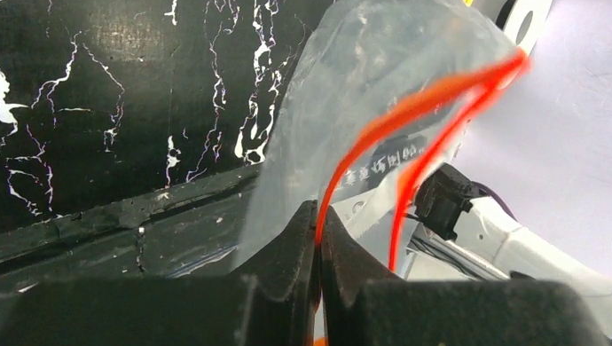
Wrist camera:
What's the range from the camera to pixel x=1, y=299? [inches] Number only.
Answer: 10.0
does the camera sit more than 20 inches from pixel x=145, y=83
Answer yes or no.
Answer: No
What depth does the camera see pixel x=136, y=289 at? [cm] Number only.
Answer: 3.4
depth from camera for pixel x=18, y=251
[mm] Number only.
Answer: 247
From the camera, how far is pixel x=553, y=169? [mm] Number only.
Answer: 688
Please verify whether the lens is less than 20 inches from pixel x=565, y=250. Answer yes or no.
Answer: No
